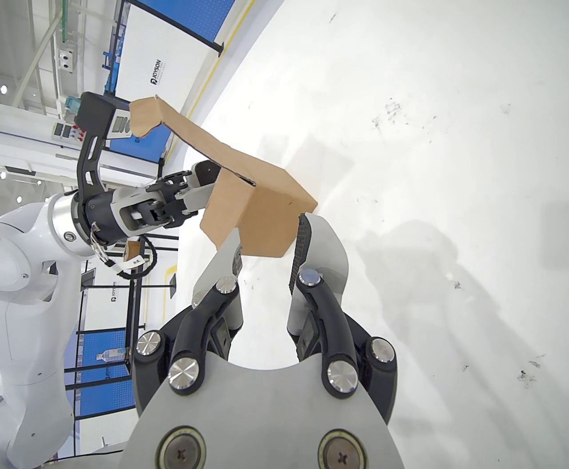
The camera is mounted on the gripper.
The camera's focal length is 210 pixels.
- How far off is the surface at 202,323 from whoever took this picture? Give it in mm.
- About 72 millimetres.
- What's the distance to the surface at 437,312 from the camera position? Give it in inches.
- About 5 inches.
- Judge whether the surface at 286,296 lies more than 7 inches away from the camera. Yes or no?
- Yes.
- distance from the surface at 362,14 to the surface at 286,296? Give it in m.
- About 0.31 metres.
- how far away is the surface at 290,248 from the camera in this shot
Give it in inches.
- About 10 inches.
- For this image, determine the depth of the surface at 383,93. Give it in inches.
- About 7 inches.
